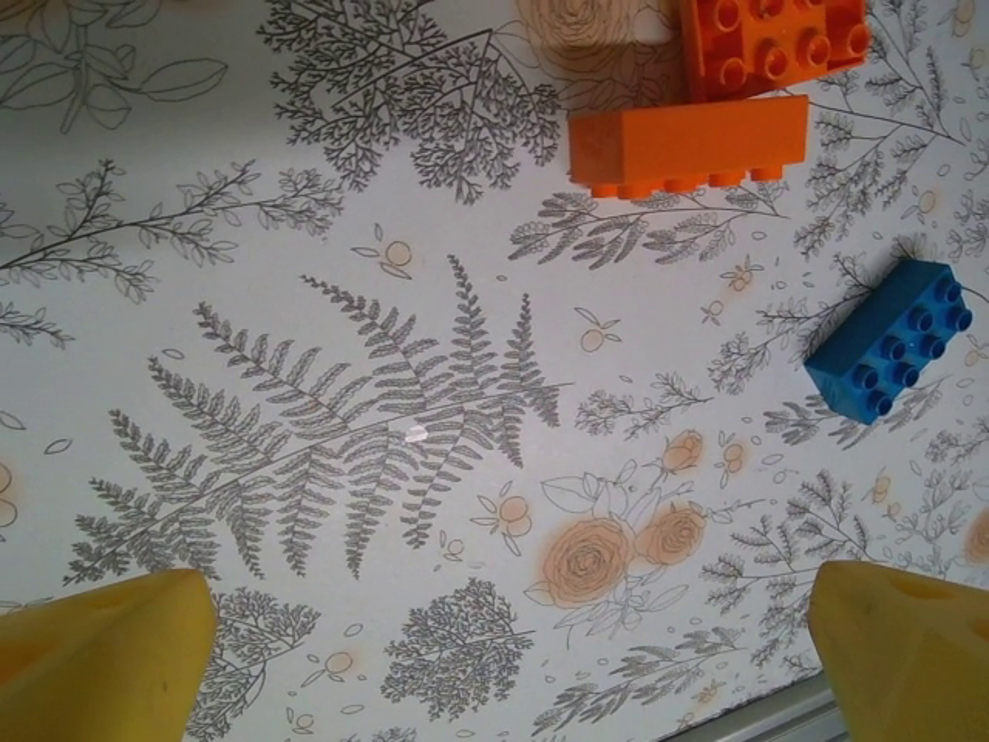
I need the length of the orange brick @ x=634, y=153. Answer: About 7.0 cm.
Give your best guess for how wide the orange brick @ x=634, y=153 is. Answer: About 2.3 cm.
